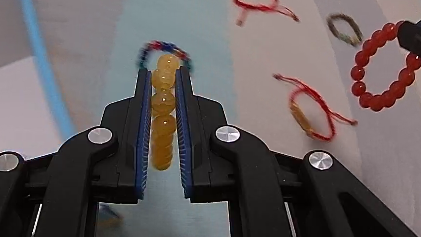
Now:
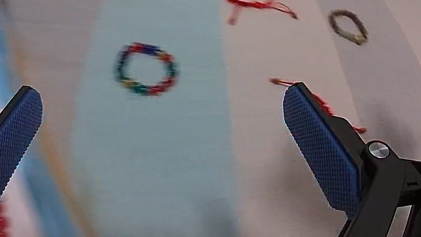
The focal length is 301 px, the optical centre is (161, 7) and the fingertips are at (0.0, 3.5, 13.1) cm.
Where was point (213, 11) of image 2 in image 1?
[223, 13]
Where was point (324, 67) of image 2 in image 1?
[321, 66]
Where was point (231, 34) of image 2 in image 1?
[239, 34]
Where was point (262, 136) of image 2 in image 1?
[266, 124]
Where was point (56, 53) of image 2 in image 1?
[83, 49]
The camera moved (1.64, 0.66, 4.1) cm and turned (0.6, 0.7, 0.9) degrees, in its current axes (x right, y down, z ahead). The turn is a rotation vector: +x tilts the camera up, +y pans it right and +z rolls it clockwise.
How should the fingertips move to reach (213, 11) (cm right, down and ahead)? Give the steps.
Match in image 1: (223, 13)
Lens distortion: small
Without the rotation = (223, 13) rotated by (-0.6, -0.7, -0.9) degrees = (219, 15)
Disparity in x = 219 - 213 = 6 px, too small to triangulate
Depth ≈ 37.8 cm
Right of the camera ≈ 6.7 cm
Down from the camera ≈ 0.5 cm
From the fingertips = (right, down, depth) - fingertips = (6.7, 0.5, 37.8) - (0.0, 3.5, 13.1) = (6.7, -3.0, 24.7) cm
Between the fingers? no
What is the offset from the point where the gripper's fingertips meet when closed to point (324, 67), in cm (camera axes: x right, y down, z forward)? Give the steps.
Match in image 1: (321, 66)
Lens distortion: too large to triangulate
Depth ≈ 31.1 cm
Right of the camera ≈ 19.1 cm
Down from the camera ≈ 7.1 cm
From the fingertips = (right, down, depth) - fingertips = (19.1, 7.1, 31.1) - (0.0, 3.5, 13.1) = (19.1, 3.6, 18.0) cm
Between the fingers? no
